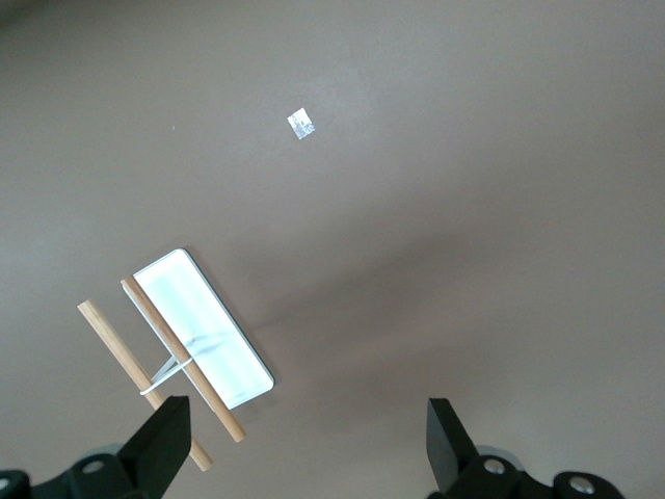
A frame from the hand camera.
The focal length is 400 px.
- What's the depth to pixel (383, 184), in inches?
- Approximately 20.0 inches.
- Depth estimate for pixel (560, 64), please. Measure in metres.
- Approximately 0.465 metres.
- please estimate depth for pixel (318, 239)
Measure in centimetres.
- Approximately 53.1 centimetres.
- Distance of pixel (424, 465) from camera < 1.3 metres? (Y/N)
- Y.
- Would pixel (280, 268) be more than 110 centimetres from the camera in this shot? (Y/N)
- N.
